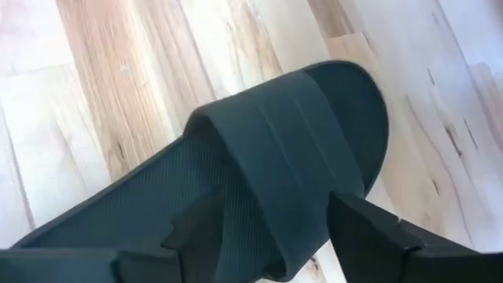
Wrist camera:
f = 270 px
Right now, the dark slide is 2.9 centimetres from the gripper tips.
